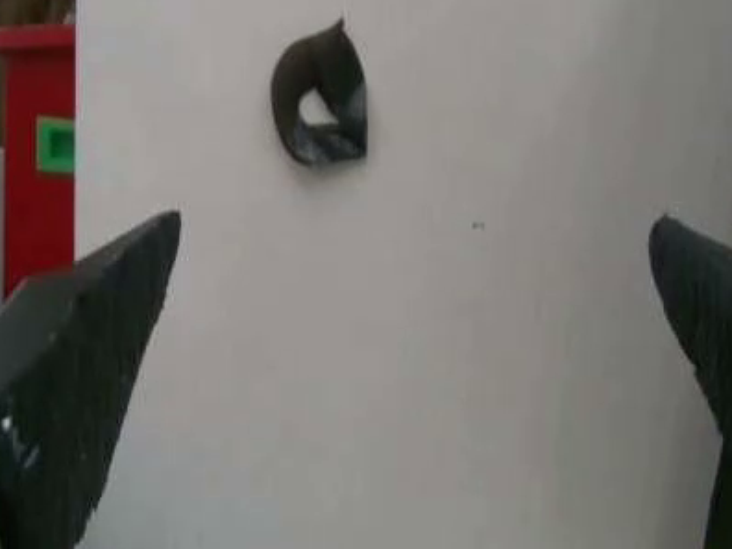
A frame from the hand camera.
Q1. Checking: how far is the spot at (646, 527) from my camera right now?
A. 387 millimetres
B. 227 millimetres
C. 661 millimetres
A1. A.

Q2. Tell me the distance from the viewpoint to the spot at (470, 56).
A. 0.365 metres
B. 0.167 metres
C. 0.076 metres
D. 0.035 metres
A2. A.

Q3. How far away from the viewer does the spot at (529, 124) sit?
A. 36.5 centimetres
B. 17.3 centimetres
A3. A.

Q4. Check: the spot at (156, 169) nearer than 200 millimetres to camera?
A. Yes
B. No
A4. B.

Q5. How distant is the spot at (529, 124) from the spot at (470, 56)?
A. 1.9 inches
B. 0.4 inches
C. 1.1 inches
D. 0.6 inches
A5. A.

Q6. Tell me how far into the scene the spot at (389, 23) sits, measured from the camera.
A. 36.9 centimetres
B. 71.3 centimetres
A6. A.

